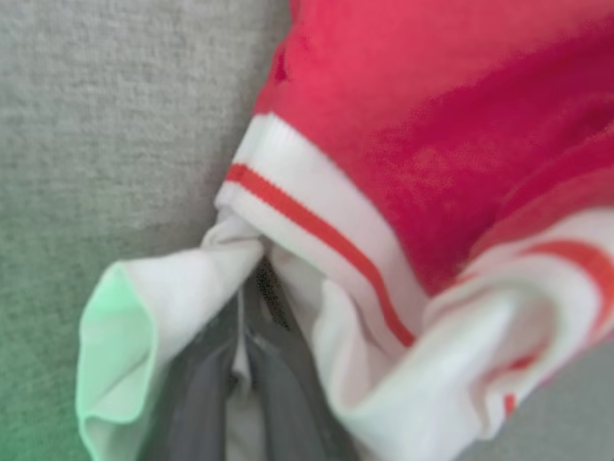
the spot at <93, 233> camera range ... 6.8 centimeters.
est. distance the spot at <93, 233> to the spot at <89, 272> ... 0.7 centimeters.
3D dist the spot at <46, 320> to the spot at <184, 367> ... 2.4 centimeters.
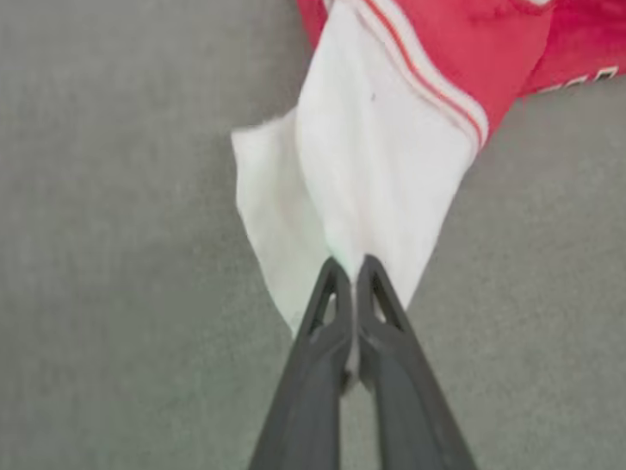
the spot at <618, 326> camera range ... 18.3 centimeters.
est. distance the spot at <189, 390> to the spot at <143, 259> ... 5.4 centimeters.
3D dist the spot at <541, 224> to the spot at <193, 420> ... 17.2 centimeters.
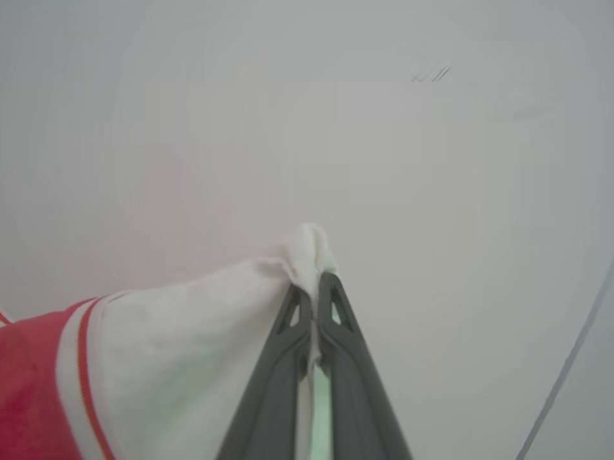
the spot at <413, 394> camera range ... 32.2 centimeters.
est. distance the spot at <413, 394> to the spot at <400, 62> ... 37.7 centimeters.
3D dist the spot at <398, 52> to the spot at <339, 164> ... 14.7 centimeters.
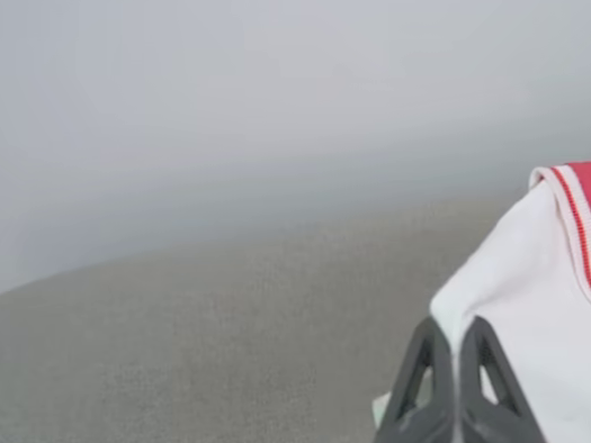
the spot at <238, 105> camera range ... 51.3 centimeters.
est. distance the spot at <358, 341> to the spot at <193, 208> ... 26.5 centimeters.
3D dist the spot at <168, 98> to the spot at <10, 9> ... 11.3 centimeters.
